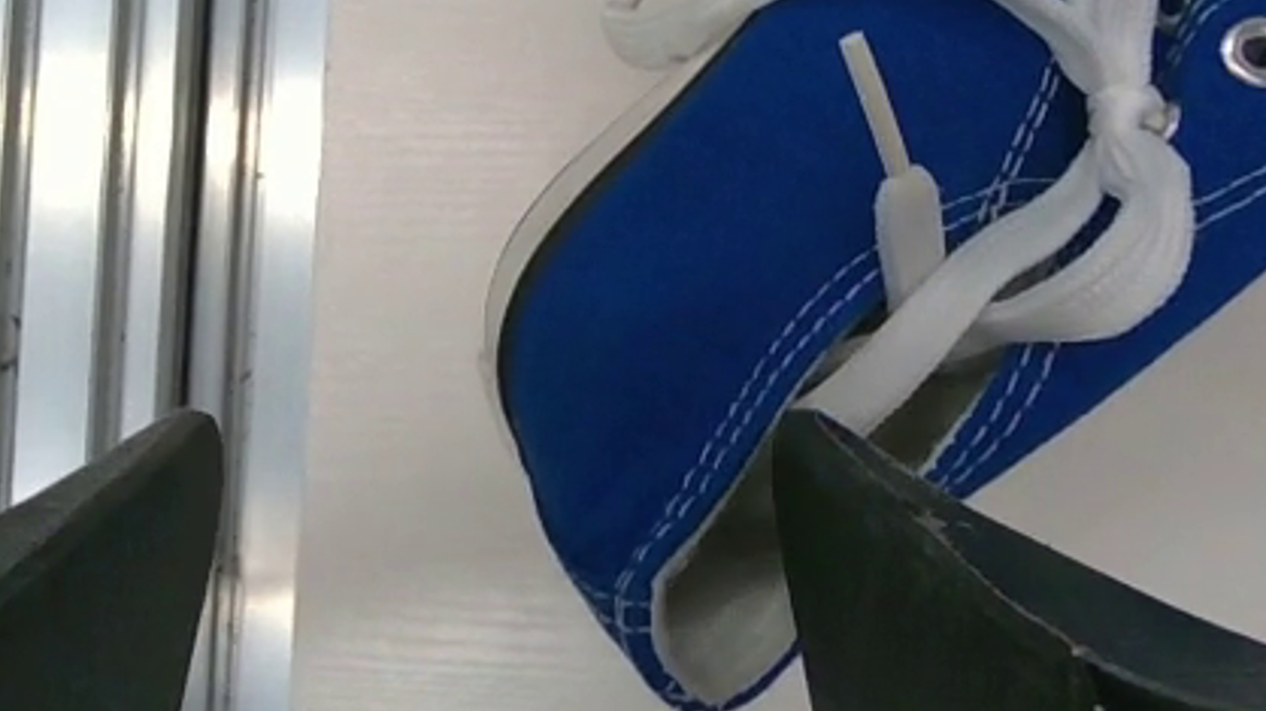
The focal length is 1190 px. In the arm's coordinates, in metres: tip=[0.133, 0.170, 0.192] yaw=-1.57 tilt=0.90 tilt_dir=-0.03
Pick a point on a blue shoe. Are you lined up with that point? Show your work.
Blue shoe: pixel (970, 140)
Spot straight below the gripper: (473, 366)
Offset right in the image ~ 0.064 m
Offset up in the image ~ 0.040 m
Image right, in the arm's axes = (cos(yaw), sin(yaw)) = (cos(-1.57), sin(-1.57)) = (0.001, -1.000)
Image up, in the arm's axes = (-sin(yaw), cos(yaw)) = (1.000, 0.001)
Move = offset right * image right + offset up * image up = 0.064 * (0.001, -1.000) + 0.040 * (1.000, 0.001) = (0.040, -0.064) m
New position = tip + move = (0.133, 0.170) + (0.040, -0.064) = (0.173, 0.106) m
Length of the move = sqrt(0.040**2 + (-0.064)**2) = 0.075 m
Lined up (within 0.02 m)? 0.075 >= 0.02, so no
